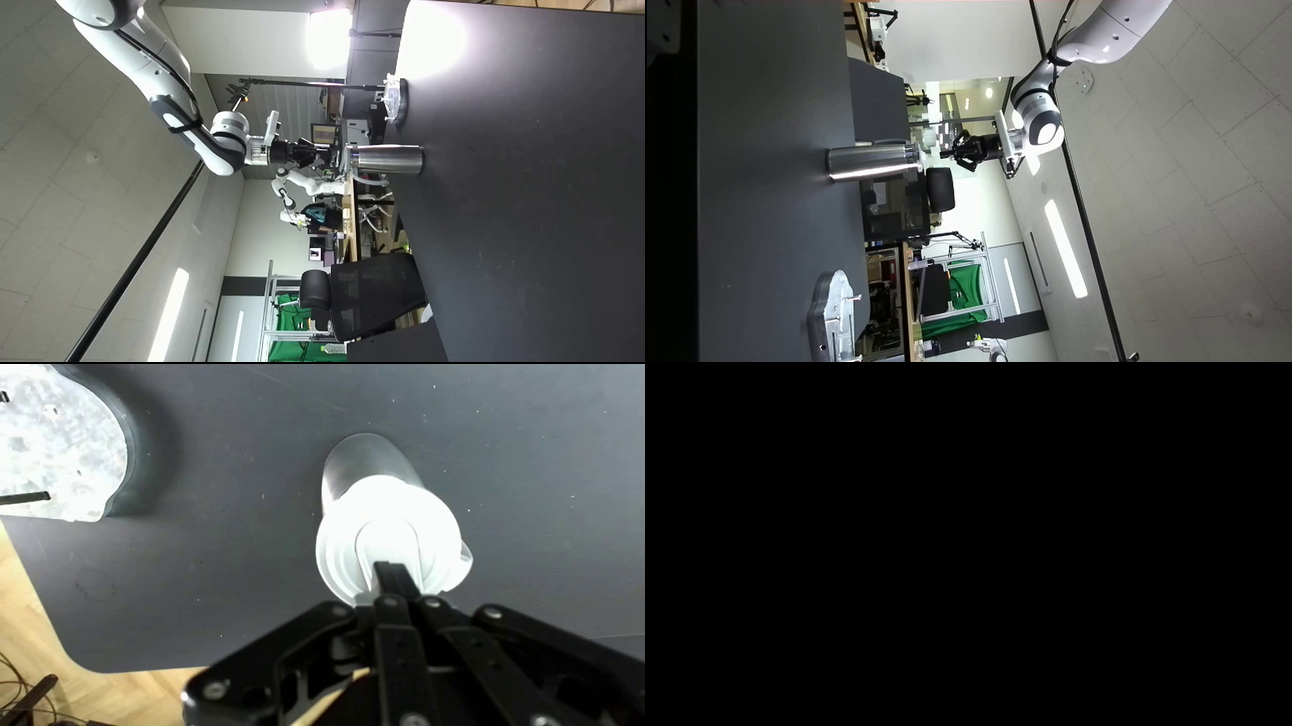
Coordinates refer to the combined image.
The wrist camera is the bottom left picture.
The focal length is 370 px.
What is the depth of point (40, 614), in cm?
141.6
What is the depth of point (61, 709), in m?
1.610
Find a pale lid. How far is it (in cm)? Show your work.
Position in the image: (386, 521)
Opposite edges: (315, 546), (457, 526)
Size in the image = sqrt((457 - 315)^2 + (546 - 526)^2) = 143 px
True size: about 8.4 cm
Distance from the camera = focal length * true size / size in the image = 370 * 8.4 / 143 = 21.7 cm
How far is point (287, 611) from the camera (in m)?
0.530
